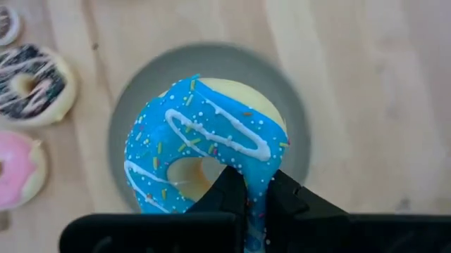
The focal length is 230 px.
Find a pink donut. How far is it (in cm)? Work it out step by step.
Location: (22, 158)
Opposite edges: (23, 135), (23, 203)
Size in pixels = 203 − 135 = 68 px
Real size ≈ 6.8 cm
Depth = focal length × real size / size in pixels = 230 × 6.8 / 68 = 23.0 cm
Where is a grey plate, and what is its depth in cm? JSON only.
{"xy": [220, 60], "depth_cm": 23.9}
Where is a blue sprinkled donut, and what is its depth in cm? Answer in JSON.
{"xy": [194, 125], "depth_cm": 8.9}
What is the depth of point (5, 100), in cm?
22.2
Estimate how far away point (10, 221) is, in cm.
24.4
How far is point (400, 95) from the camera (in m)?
0.236
